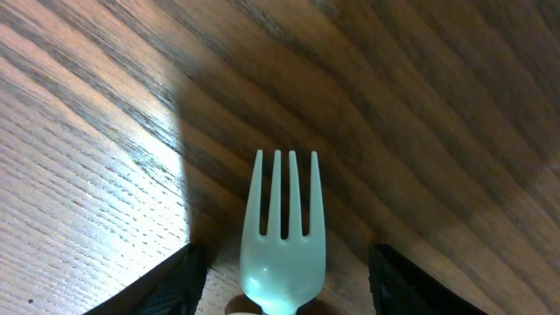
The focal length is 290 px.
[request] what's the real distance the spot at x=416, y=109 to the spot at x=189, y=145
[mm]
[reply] 65 mm
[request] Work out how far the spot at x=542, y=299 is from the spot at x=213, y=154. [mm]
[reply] 134 mm
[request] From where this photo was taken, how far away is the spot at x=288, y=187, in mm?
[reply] 86 mm
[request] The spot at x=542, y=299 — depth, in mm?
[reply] 108 mm
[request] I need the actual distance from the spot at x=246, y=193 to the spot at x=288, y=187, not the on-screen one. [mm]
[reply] 13 mm
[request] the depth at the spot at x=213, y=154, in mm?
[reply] 83 mm
